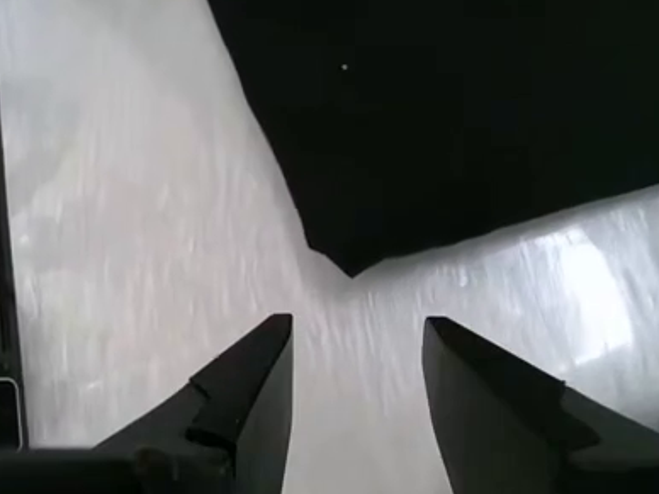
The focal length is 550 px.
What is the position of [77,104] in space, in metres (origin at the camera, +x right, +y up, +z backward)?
(-0.163, 0.092, -0.345)

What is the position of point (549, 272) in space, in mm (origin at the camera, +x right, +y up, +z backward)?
(104, -12, -266)

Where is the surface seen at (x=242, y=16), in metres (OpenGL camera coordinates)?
(-0.052, 0.137, -0.322)

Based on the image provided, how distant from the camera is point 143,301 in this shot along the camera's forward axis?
12.02 inches

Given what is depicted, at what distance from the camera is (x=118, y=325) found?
30.5 cm

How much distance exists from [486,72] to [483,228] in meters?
0.082

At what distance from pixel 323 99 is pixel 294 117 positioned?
19 millimetres

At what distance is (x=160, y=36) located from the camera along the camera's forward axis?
0.343 metres

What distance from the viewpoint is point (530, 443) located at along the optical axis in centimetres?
6.6

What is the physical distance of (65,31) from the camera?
36.2 centimetres

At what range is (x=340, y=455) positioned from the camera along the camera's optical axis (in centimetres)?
26.7

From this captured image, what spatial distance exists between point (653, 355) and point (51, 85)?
37.8 centimetres

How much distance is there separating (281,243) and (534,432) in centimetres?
23.8

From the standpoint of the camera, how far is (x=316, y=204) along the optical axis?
0.939ft

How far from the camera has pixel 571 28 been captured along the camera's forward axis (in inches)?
11.01

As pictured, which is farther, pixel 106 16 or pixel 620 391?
pixel 106 16

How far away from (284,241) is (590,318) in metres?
0.154

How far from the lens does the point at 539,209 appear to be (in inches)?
10.44

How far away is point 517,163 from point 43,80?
0.304 m
